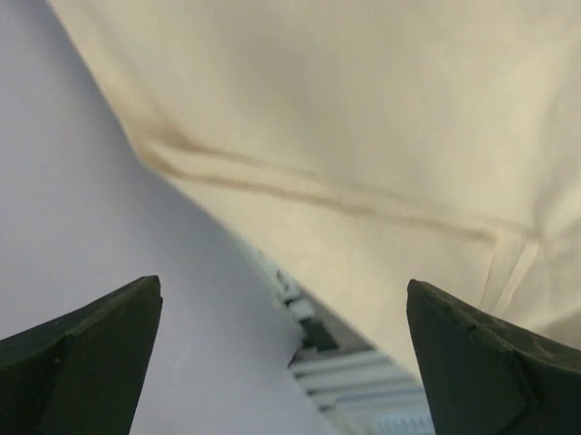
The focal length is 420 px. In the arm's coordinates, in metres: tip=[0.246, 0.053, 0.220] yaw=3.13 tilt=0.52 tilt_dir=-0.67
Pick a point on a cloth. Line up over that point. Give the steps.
Cloth: at (445, 143)
Where the gripper would land: (399, 124)
Gap right in the picture ≈ 0.034 m
Gap up in the picture ≈ -0.010 m
Picture right, in the arm's axes = (cos(yaw), sin(yaw)) = (cos(3.13), sin(3.13)) = (-1.000, 0.012)
Picture up, in the arm's axes = (-sin(yaw), cos(yaw)) = (-0.012, -1.000)
Move = gap right * picture right + gap up * picture up = 0.034 * (-1.000, 0.012) + (-0.010) * (-0.012, -1.000) = (-0.034, 0.010) m
Goal = tip + move = (0.246, 0.053) + (-0.034, 0.010) = (0.212, 0.063) m
Distance to move = sqrt((-0.034)^2 + 0.010^2) = 0.035 m
Already lined up (within 0.02 m)? 0.035 >= 0.02, so no
